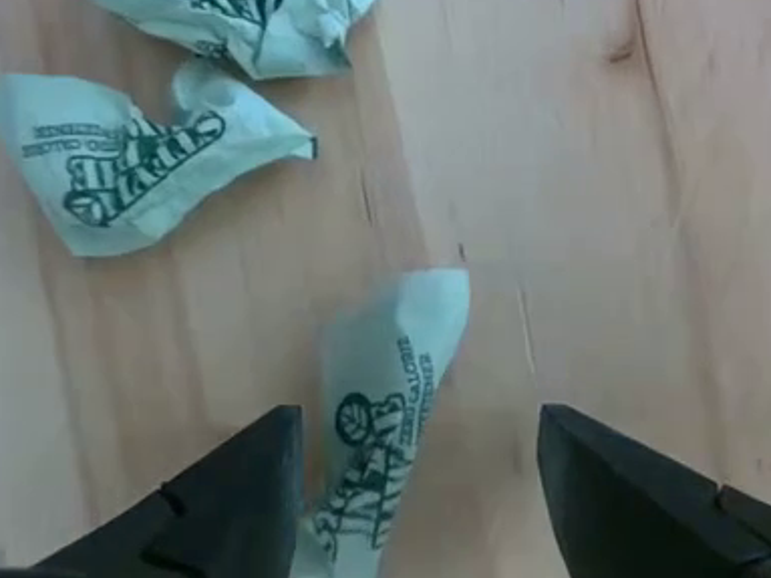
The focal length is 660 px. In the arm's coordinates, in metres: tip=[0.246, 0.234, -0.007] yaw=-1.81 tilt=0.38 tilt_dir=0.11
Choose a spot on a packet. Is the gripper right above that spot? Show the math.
Packet: pixel (391, 341)
Where the gripper would land: (436, 436)
Offset right in the picture ≈ -0.007 m
Offset up in the picture ≈ 0.017 m
Picture right, in the arm's axes = (cos(yaw), sin(yaw)) = (cos(-1.81), sin(-1.81)) = (-0.237, -0.972)
Picture up, in the arm's axes = (-sin(yaw), cos(yaw)) = (0.972, -0.237)
Move = offset right × picture right + offset up × picture up = -0.007 × (-0.237, -0.972) + 0.017 × (0.972, -0.237) = (0.018, 0.003) m
New position = tip + move = (0.246, 0.234) + (0.018, 0.003) = (0.264, 0.237) m
Distance to move = √(0.018² + 0.003²) = 0.018 m
Lined up (within 0.02 m)? 0.018 < 0.02, so yes
